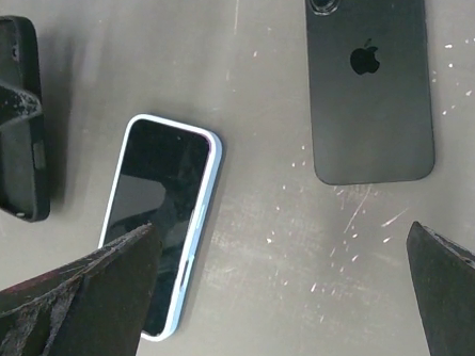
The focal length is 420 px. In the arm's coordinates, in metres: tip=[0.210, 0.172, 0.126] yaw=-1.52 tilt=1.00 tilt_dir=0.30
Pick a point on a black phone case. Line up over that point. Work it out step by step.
Black phone case: pixel (6, 39)
Spot straight below the gripper: (351, 224)
Error right in the image ≈ -0.236 m
Error up in the image ≈ 0.128 m
Image right, in the arm's axes = (cos(yaw), sin(yaw)) = (cos(-1.52), sin(-1.52)) = (0.051, -0.999)
Image up, in the arm's axes = (-sin(yaw), cos(yaw)) = (0.999, 0.051)
Move = error right * image right + error up * image up = -0.236 * (0.051, -0.999) + 0.128 * (0.999, 0.051) = (0.116, 0.242) m
New position = tip + move = (0.210, 0.172) + (0.116, 0.242) = (0.326, 0.414) m
Length of the move = sqrt(0.116^2 + 0.242^2) = 0.268 m
Lined up before moving (within 0.02 m)? 0.268 >= 0.02, so no
